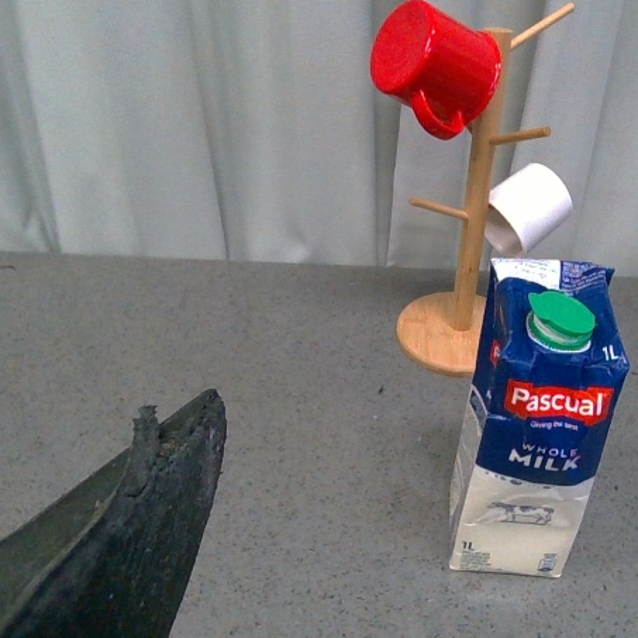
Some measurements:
Q1. Width across the red mug at (437, 64), please. [cm] Tell me briefly.
A1. I'd estimate 6.6 cm.

Q2. Can you estimate how long the red mug at (437, 64) is? [cm] Tell me briefly.
A2. Around 9.5 cm, longest side.

Q3. Depth of the red mug at (437, 64) from the viewer? [cm] Tell me briefly.
A3. The camera is 37.8 cm from the red mug at (437, 64).

